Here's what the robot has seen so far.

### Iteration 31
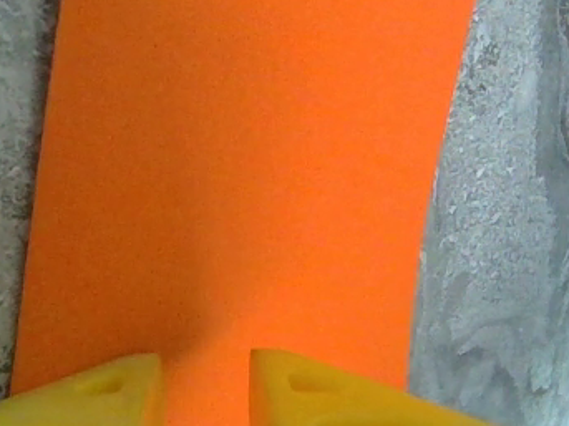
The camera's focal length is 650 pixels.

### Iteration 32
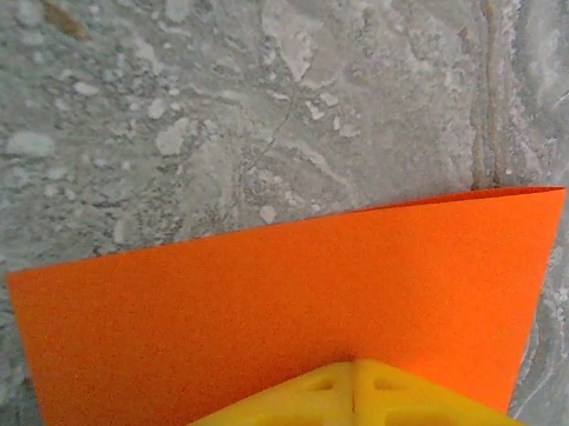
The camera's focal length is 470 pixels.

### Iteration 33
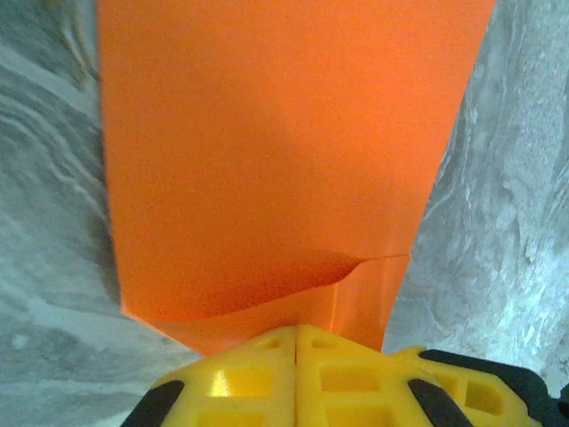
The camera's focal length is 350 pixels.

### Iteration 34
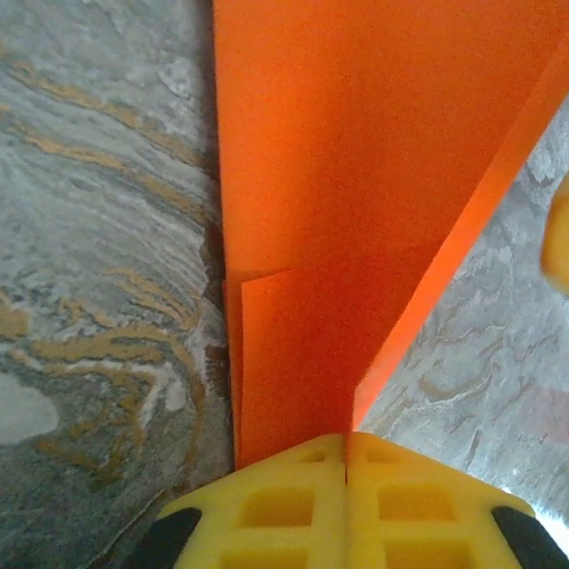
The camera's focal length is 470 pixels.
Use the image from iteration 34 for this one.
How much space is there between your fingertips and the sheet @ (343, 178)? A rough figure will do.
~5 cm.
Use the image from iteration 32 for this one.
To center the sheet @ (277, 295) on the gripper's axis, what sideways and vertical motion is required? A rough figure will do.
1 cm to the left / 3 cm up.
